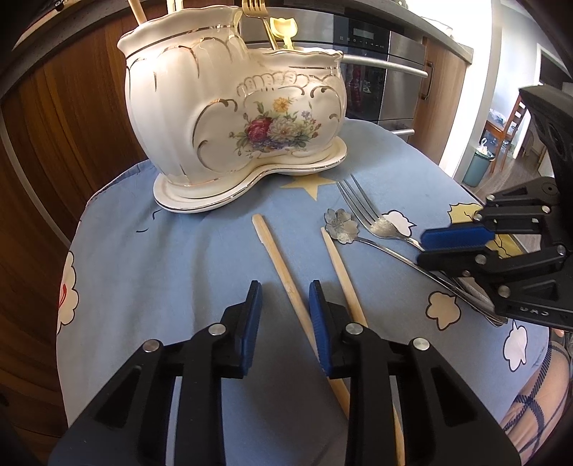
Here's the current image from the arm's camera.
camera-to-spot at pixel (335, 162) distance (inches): 7.2
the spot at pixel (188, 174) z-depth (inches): 5.4
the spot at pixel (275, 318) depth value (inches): 4.6
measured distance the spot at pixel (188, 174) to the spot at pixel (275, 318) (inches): 4.3
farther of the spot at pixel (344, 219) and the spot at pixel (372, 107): spot at pixel (372, 107)
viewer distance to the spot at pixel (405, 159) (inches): 9.2
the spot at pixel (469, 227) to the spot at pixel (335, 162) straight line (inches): 4.9
